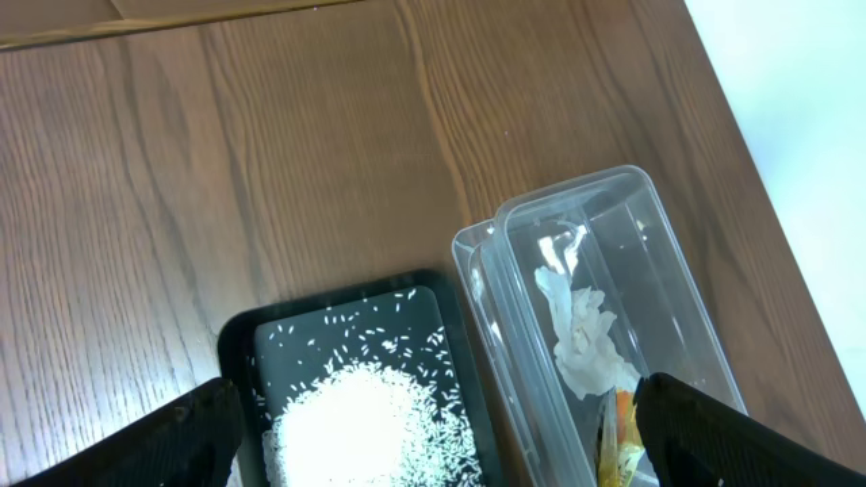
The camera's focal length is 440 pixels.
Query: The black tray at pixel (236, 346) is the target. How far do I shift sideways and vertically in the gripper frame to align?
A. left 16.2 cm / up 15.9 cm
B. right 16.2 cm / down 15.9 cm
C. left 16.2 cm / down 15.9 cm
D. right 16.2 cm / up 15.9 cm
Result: C
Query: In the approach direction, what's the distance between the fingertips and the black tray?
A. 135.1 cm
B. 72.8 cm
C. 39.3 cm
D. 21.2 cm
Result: D
